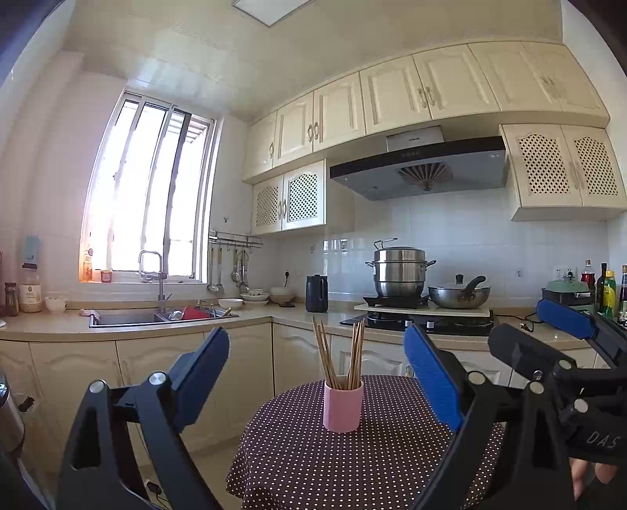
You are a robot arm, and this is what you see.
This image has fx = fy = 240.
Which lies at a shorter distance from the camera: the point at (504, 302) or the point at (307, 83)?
the point at (504, 302)
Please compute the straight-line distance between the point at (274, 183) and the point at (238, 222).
around 0.43m
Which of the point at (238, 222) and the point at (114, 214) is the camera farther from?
the point at (238, 222)
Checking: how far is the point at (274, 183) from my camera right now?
around 1.82m
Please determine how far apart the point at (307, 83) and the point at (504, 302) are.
around 1.98m
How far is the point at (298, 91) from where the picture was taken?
around 1.52m
